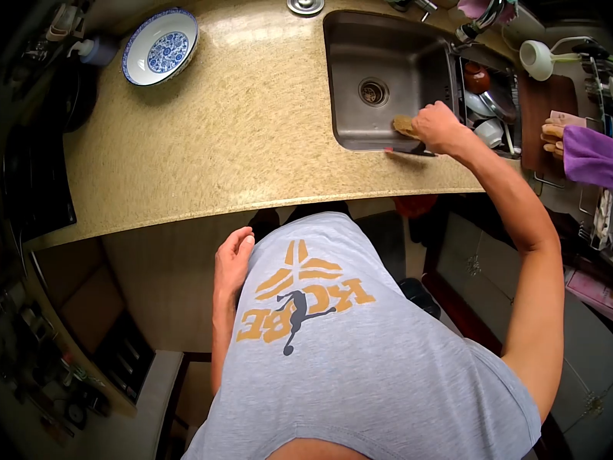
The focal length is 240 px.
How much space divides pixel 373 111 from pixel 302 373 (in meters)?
0.727

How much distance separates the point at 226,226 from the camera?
1.294m

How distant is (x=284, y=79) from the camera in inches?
17.53

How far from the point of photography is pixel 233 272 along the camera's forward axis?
16.11 inches

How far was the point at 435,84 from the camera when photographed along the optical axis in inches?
21.54

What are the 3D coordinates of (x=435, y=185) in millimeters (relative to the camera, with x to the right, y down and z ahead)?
(344, -122, 562)

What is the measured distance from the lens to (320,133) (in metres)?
0.500

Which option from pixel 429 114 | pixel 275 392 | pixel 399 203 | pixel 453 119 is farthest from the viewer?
pixel 399 203

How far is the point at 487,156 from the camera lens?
256mm

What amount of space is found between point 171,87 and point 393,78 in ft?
2.300

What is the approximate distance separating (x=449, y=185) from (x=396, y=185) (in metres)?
0.171

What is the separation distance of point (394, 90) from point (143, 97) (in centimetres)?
77.2

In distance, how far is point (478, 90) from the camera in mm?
480

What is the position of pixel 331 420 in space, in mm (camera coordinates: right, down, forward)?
(19, 150, 142)

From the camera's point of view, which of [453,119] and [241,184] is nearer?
[453,119]

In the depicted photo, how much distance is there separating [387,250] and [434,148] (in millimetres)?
1224

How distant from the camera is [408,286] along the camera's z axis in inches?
57.42

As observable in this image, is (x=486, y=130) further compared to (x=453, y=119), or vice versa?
(x=486, y=130)

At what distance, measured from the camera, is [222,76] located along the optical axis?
0.427 metres

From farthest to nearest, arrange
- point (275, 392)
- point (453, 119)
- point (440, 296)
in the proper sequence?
point (440, 296) > point (453, 119) > point (275, 392)

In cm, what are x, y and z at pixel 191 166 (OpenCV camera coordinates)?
(-27.2, -15.2, 50.1)

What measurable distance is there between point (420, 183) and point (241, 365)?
1.853 feet
